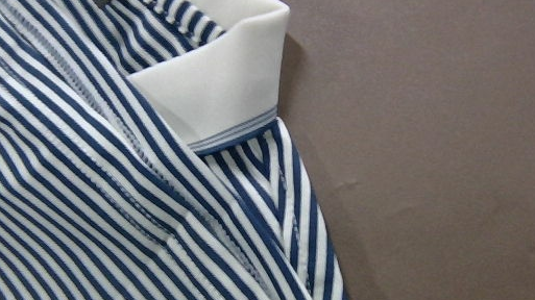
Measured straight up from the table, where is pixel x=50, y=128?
roughly 17 mm
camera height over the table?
roughly 169 mm
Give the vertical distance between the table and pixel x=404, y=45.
roughly 0 mm
